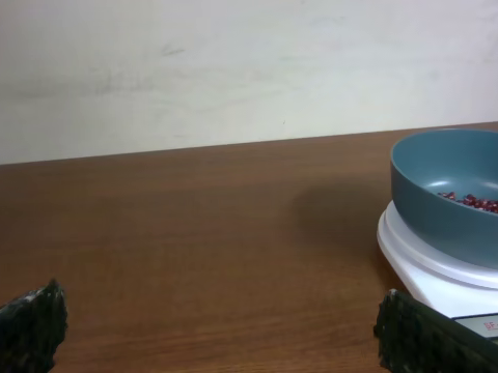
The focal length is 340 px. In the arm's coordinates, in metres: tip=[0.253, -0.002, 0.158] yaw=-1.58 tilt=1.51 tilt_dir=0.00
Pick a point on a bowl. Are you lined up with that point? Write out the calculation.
Bowl: at (489, 165)
Where the gripper would land if lowered straight down: below the image
Gap right in the image ≈ 0.268 m
Gap up in the image ≈ 0.253 m
Image right, in the arm's axes = (cos(yaw), sin(yaw)) = (cos(-1.58), sin(-1.58)) = (-0.009, -1.000)
Image up, in the arm's axes = (-sin(yaw), cos(yaw)) = (1.000, -0.009)
Move = gap right × image right + gap up × image up = 0.268 × (-0.009, -1.000) + 0.253 × (1.000, -0.009) = (0.251, -0.270) m
New position = tip + move = (0.253, -0.002) + (0.251, -0.270) = (0.504, -0.272) m
Distance to move = √(0.251² + (-0.270)²) = 0.369 m
Lined up (within 0.02 m)? 0.369 ≥ 0.02, so no
